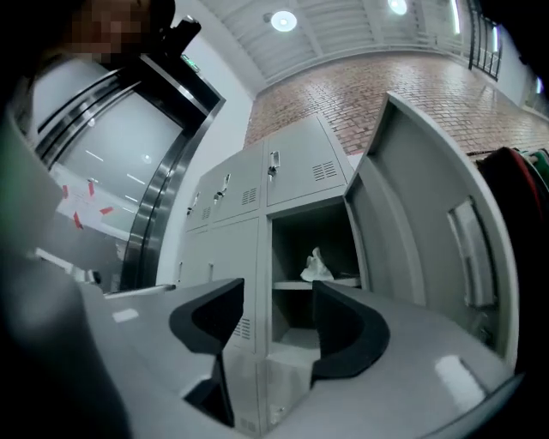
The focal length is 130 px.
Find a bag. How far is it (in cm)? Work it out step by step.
Pixel: (316, 267)
Endpoints: (300, 275), (324, 263)
Apparent span = √((324 - 300)² + (275 - 263)²) = 27 px
True span ≈ 7.3 cm
Distance from the camera = focal length · true span / apparent span = 130 · 7.3 / 27 = 35.1 cm
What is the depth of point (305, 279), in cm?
32.5
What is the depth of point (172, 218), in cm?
66.1
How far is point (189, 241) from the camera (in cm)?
60.4
